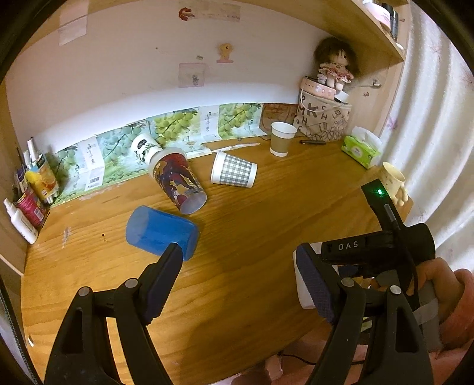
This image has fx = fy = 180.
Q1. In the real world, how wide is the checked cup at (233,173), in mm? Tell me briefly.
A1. 58 millimetres wide.

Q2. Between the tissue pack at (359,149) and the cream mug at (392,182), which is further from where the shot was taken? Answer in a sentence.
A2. The farther one is the tissue pack.

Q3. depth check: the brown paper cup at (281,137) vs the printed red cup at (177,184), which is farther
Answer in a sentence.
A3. The brown paper cup sits farther back.

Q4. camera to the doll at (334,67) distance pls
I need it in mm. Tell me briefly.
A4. Roughly 448 millimetres from the viewpoint.

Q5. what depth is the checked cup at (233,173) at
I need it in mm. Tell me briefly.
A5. 352 millimetres, roughly.

